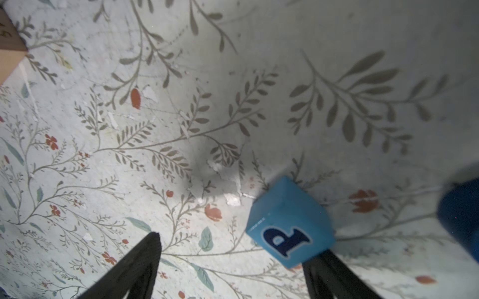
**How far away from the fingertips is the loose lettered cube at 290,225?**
3.9 cm

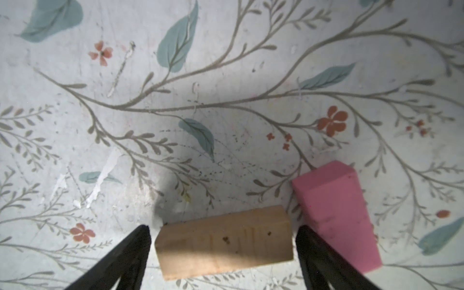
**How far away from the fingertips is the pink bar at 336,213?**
6.3 cm

